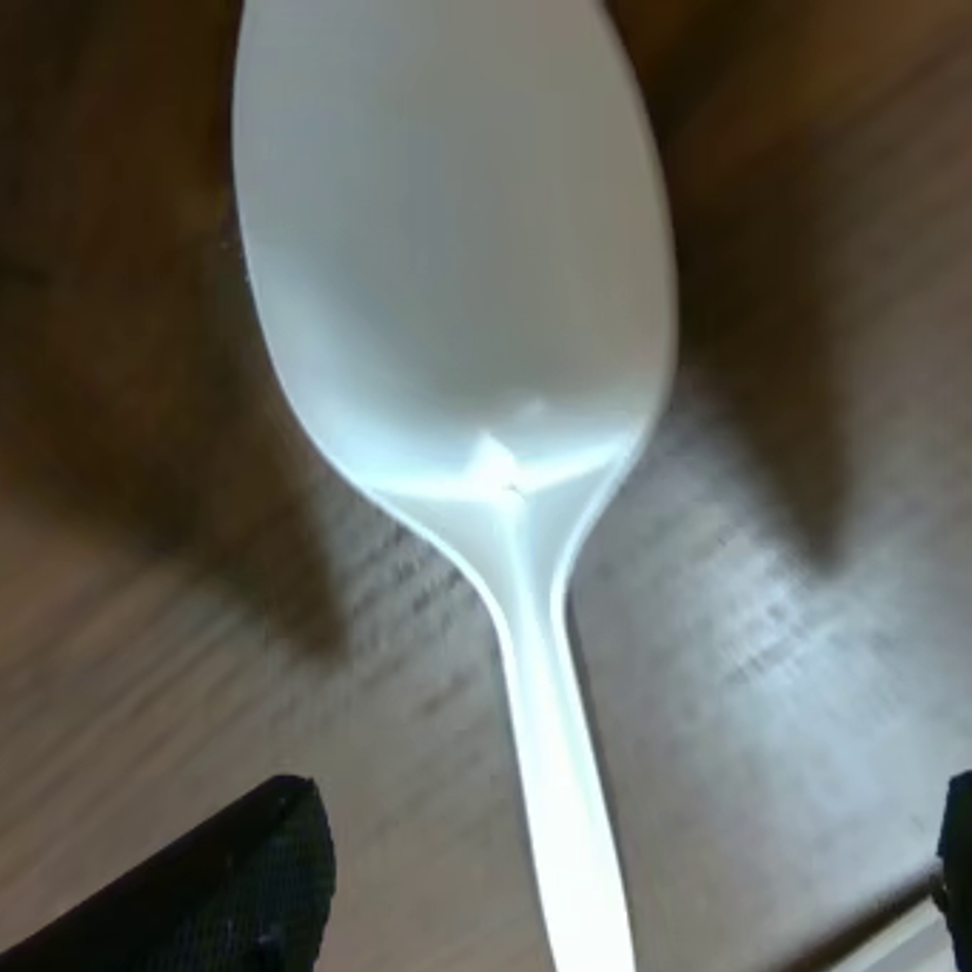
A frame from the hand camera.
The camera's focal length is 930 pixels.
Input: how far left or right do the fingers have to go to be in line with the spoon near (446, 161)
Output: 1.4 centimeters to the left
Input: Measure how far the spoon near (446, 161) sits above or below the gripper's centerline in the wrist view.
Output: 6.6 centimeters up
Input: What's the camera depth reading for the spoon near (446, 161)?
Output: about 7.4 centimeters
